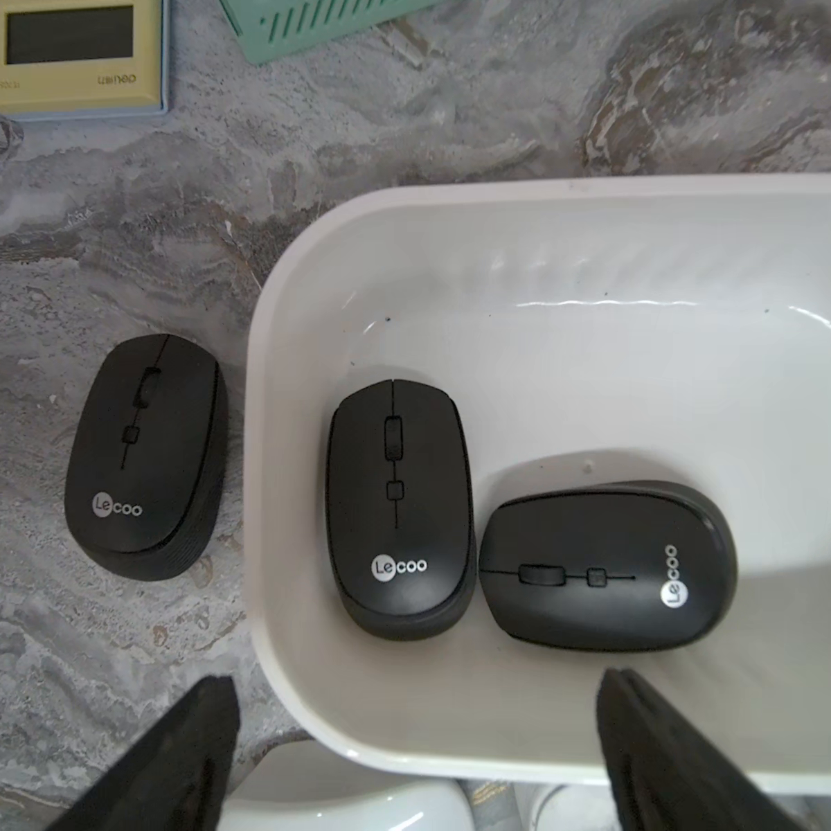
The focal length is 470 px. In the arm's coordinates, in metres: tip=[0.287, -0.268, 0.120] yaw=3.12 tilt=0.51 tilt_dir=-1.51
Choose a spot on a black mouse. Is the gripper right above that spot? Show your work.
Black mouse: pixel (399, 469)
Where the gripper would land: (427, 582)
Gap right in the picture ≈ -0.011 m
Gap up in the picture ≈ 0.038 m
Picture right, in the arm's axes = (cos(yaw), sin(yaw)) = (cos(3.12), sin(3.12)) = (-1.000, 0.022)
Picture up, in the arm's axes = (-sin(yaw), cos(yaw)) = (-0.022, -1.000)
Move = gap right · picture right + gap up · picture up = -0.011 · (-1.000, 0.022) + 0.038 · (-0.022, -1.000) = (0.010, -0.038) m
Target = tip + move = (0.287, -0.268) + (0.010, -0.038) = (0.297, -0.306) m
Distance to move = √(0.010² + (-0.038)²) = 0.039 m
Lined up (within 0.02 m)? 0.039 ≥ 0.02, so no
